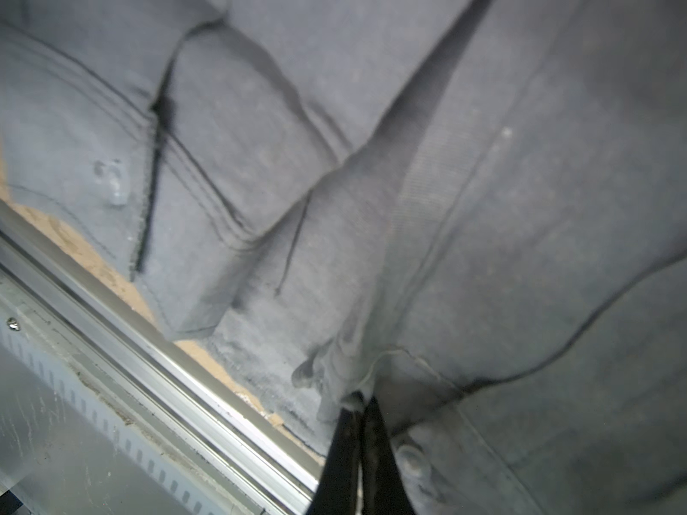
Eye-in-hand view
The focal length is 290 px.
Give me the range from the camera to the point at (x=241, y=98). (Unit: centimeters) Return JSON. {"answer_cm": 6.8}
Quick one: depth of the point at (x=293, y=143)? (Unit: centimeters) Return JSON. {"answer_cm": 6.6}
distance from the point at (x=464, y=18) to the point at (x=293, y=143)? (Unit: centimeters) Return JSON. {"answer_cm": 4.0}
Could you estimate how far the point at (x=657, y=372) is from the camera? (Unit: centimeters) Return JSON. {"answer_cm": 6.0}
Work out how far the point at (x=464, y=18) is from the camera's viewpoint. (Unit: centimeters) Return JSON. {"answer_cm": 5.2}
Where along the depth axis is the point at (x=436, y=186), counting from the camera? (Unit: centimeters) Return JSON. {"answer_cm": 6.0}
